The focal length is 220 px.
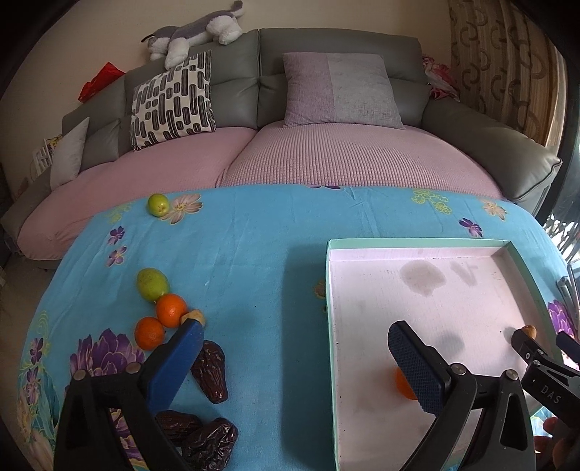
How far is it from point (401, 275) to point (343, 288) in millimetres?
71

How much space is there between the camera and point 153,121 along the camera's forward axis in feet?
1.99

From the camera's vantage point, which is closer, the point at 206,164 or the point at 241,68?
the point at 206,164

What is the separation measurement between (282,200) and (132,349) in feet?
0.95

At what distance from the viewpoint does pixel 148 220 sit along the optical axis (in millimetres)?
328

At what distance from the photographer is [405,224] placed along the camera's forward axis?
28.7 cm

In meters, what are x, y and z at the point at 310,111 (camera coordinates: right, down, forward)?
(0.054, -0.457, 0.600)

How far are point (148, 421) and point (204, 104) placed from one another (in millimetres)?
916

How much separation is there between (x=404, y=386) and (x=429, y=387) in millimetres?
92

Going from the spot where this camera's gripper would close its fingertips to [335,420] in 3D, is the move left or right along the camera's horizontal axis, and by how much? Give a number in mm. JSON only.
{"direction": "right", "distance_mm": 28}

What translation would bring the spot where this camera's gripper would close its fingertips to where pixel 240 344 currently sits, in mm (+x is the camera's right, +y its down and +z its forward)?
(-49, 47, 59)

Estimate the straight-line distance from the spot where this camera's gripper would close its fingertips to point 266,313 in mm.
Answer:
88

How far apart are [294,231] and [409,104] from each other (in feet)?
2.88

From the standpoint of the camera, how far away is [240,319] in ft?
0.68

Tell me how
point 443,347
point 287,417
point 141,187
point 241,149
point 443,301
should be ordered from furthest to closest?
point 241,149 > point 141,187 > point 443,301 > point 443,347 > point 287,417

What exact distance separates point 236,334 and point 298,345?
5.9cm

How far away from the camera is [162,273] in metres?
0.23

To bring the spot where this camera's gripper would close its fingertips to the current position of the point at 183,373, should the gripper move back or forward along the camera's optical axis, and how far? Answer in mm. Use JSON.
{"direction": "back", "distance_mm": 52}

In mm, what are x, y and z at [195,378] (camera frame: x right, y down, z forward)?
(-81, 102, 152)

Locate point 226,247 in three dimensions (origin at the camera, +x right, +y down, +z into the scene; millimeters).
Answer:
(-87, -11, 276)

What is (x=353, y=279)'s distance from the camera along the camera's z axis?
0.751 ft

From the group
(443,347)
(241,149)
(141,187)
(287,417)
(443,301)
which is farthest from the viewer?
(241,149)

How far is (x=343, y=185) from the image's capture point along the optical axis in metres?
0.39

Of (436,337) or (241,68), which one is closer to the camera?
(436,337)

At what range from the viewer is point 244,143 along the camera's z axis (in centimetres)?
69.7

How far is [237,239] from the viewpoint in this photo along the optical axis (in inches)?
11.17

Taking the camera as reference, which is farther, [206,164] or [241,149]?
[241,149]
